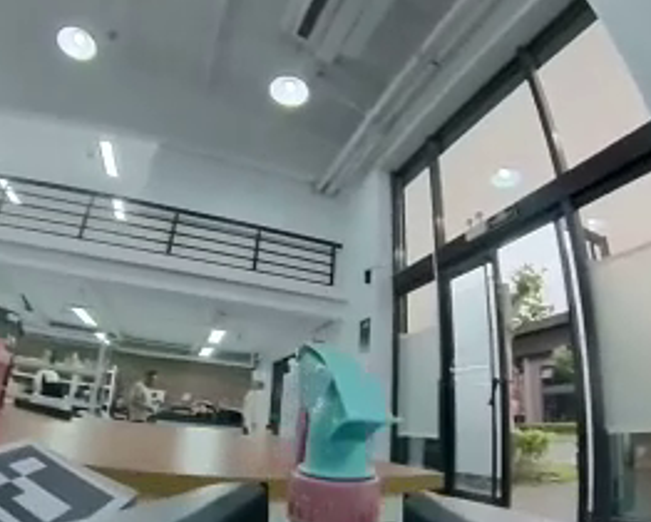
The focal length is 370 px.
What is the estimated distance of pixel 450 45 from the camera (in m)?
3.603

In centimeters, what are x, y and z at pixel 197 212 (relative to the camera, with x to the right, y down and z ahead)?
(-168.6, -65.8, 485.7)

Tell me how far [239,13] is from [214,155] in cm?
204.4

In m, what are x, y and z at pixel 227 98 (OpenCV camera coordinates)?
(-1.308, -2.197, 4.843)

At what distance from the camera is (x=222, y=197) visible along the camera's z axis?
16.983 ft

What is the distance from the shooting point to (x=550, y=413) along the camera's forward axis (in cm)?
255.8

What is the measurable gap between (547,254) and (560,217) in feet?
1.103

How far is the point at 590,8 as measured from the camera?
8.584 ft

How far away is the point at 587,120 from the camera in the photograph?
2578 millimetres

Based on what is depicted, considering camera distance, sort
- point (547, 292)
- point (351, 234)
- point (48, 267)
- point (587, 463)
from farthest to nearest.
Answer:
point (351, 234), point (48, 267), point (547, 292), point (587, 463)

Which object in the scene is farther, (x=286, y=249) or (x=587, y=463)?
(x=286, y=249)

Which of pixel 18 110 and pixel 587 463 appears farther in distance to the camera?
pixel 18 110

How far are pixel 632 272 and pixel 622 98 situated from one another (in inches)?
52.64

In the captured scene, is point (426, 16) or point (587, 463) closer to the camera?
point (587, 463)

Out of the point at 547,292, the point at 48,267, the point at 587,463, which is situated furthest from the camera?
the point at 48,267

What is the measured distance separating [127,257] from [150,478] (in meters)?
4.517

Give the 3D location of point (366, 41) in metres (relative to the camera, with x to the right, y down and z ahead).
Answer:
(0.450, -2.518, 4.023)

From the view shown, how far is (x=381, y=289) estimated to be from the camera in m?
4.694

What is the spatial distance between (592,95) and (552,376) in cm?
230.3

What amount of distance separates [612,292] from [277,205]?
4.334m

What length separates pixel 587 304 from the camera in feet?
7.468

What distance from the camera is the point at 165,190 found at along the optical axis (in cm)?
491.8

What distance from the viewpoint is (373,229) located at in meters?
4.940
